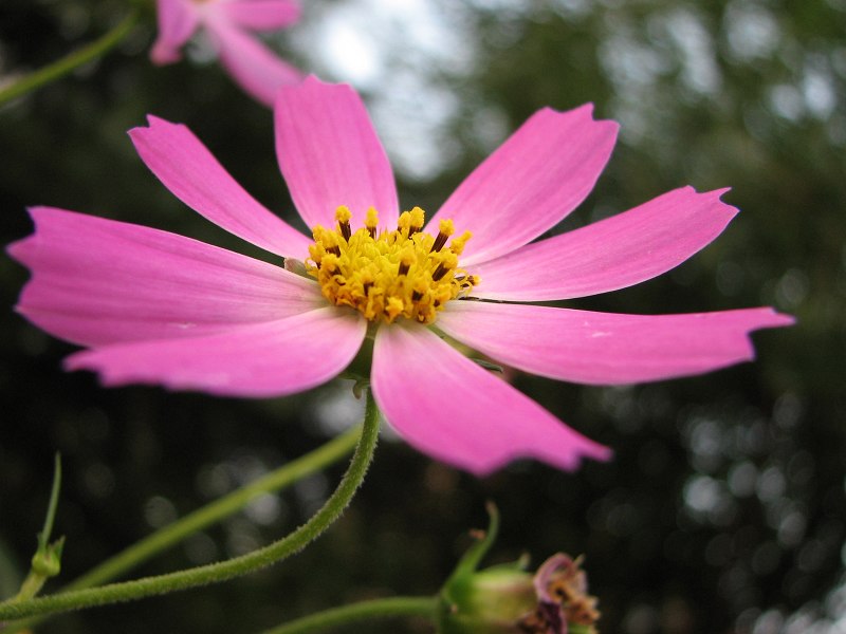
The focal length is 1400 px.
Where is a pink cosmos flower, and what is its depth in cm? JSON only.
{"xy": [385, 283], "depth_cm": 13.3}
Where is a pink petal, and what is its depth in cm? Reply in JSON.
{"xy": [606, 339], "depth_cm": 11.7}
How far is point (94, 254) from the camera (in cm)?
11.0
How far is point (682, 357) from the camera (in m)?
0.11
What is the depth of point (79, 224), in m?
0.11
